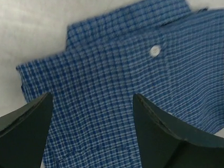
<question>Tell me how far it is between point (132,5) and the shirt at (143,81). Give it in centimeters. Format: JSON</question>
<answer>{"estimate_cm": 9.4}</answer>
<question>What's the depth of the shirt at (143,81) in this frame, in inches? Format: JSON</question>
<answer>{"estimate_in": 9.8}</answer>
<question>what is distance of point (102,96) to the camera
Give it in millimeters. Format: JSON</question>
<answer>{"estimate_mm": 238}</answer>
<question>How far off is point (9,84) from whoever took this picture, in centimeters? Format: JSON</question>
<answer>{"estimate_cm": 22.1}</answer>
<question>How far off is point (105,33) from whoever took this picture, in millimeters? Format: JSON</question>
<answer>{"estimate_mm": 239}</answer>
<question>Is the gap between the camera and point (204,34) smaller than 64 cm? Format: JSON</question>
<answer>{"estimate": true}</answer>
